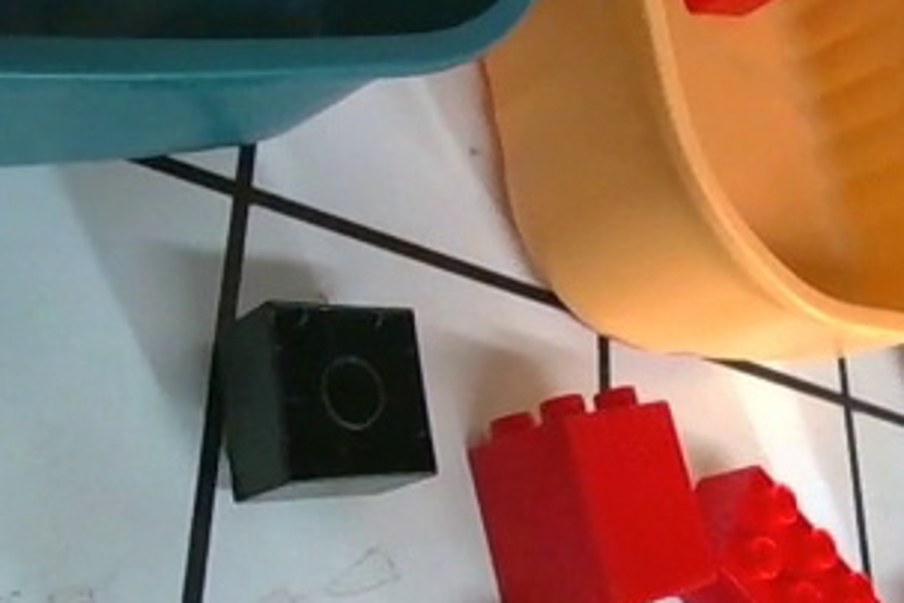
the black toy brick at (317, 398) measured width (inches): 1.4
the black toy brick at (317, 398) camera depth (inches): 8.1
